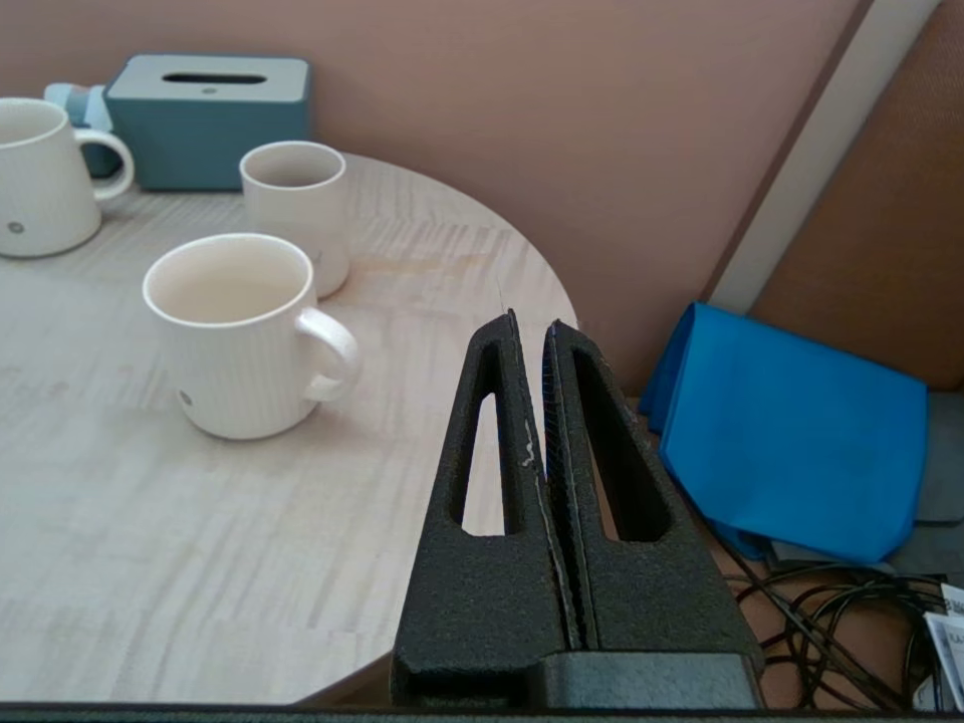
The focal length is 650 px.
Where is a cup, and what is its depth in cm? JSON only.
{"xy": [238, 372], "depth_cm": 34.4}
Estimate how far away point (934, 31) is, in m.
0.547
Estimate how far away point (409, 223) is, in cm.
58.5
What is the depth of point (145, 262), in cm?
51.4
